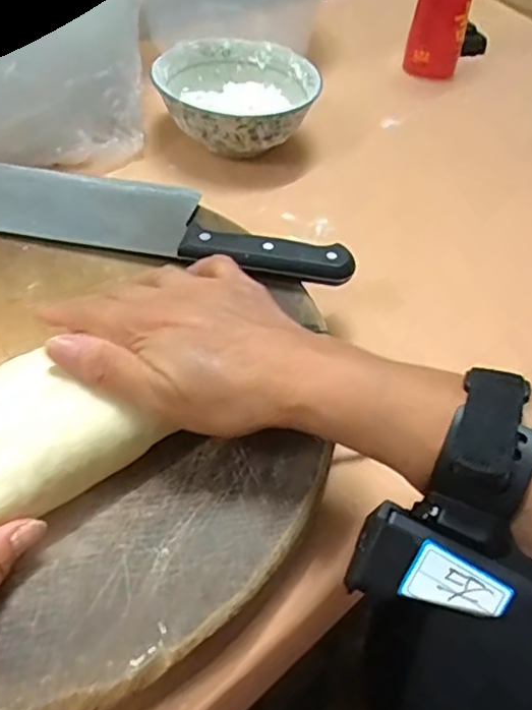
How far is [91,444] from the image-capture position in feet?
0.912

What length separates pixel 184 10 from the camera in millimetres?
702

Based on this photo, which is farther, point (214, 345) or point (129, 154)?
point (129, 154)

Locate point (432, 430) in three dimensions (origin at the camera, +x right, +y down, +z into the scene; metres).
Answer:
(0.069, 0.031, 0.255)

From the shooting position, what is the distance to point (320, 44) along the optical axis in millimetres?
733

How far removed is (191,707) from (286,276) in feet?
0.788

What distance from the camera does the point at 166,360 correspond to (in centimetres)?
28.0

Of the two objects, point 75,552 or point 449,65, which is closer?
point 75,552

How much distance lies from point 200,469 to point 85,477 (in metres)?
0.058

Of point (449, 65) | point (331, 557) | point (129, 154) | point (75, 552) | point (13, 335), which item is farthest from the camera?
point (449, 65)

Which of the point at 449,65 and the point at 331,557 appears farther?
the point at 449,65

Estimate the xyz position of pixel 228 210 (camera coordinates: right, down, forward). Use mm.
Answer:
(-31, -124, 536)

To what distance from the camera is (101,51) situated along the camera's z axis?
0.529 m

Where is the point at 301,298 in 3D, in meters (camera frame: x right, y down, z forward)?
(0.023, -0.036, 0.399)

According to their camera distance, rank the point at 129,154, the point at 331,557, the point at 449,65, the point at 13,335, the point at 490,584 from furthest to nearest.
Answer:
the point at 449,65 → the point at 129,154 → the point at 13,335 → the point at 331,557 → the point at 490,584

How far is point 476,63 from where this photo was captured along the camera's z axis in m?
0.745

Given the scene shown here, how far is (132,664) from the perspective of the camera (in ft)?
0.836

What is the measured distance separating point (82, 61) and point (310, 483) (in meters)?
0.407

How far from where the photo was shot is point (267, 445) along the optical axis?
32.6cm

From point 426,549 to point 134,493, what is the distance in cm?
13.8

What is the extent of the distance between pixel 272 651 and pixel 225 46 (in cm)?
53.2

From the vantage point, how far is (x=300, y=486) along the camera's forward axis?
0.311m

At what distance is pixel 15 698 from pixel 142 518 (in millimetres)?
83
